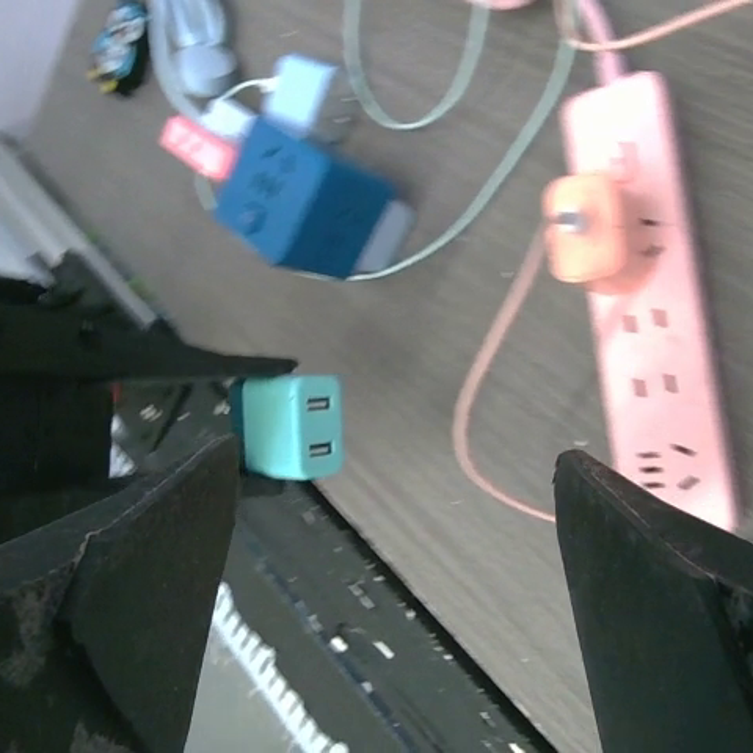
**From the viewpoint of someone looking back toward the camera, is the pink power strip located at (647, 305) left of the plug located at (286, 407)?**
yes

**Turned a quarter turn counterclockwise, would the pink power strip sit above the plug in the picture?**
yes

